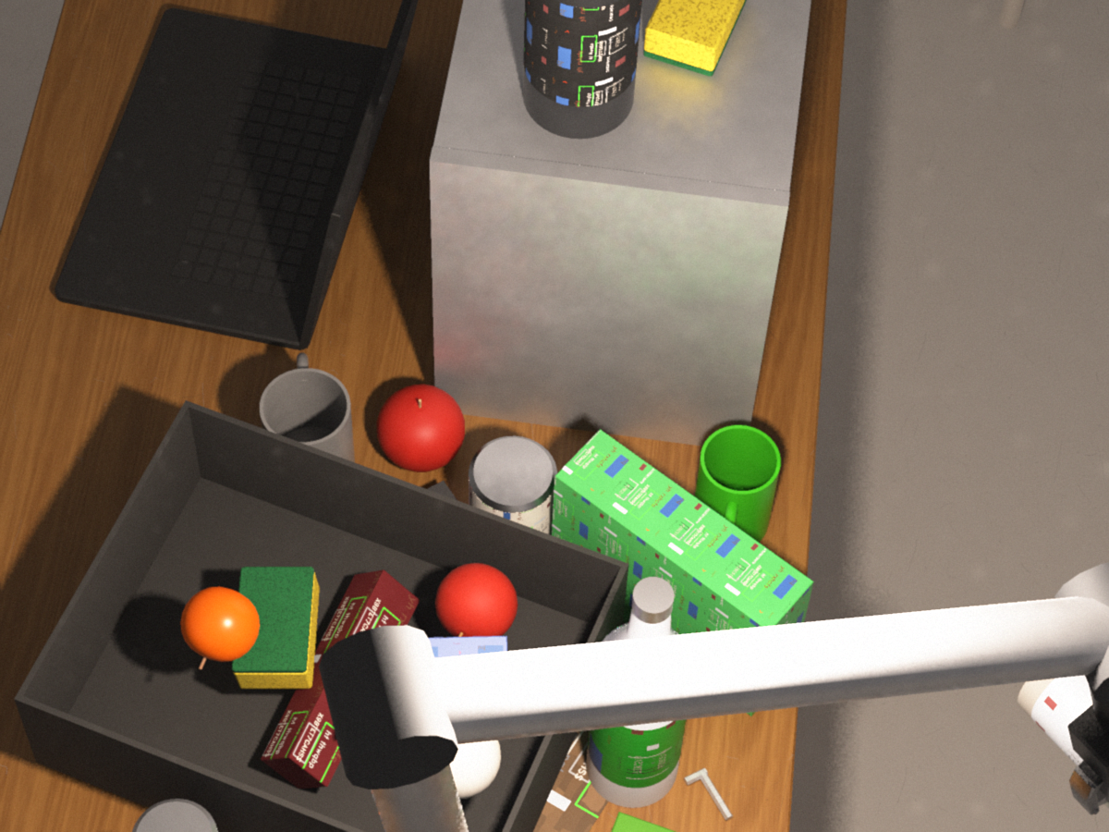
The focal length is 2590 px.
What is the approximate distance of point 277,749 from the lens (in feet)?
6.853

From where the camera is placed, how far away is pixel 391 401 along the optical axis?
224.8 centimetres

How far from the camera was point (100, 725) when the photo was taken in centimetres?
214.3

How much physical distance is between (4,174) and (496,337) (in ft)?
4.944

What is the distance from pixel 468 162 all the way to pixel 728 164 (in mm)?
203

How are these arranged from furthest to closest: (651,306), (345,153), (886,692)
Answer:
(345,153), (651,306), (886,692)

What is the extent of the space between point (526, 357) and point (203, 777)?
467 millimetres

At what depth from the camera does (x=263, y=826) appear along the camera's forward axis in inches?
80.29

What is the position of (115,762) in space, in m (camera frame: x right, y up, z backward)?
(-0.348, -0.274, -2.052)

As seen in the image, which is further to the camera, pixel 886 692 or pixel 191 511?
pixel 191 511

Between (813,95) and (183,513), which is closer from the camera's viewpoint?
(183,513)

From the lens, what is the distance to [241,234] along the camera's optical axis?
2397 mm

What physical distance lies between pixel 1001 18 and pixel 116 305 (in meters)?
1.754

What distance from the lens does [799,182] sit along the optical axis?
8.079 ft

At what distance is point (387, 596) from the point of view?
7.081ft

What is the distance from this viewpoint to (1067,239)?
350.3 centimetres

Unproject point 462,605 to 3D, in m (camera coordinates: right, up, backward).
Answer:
(-0.074, -0.152, -2.087)
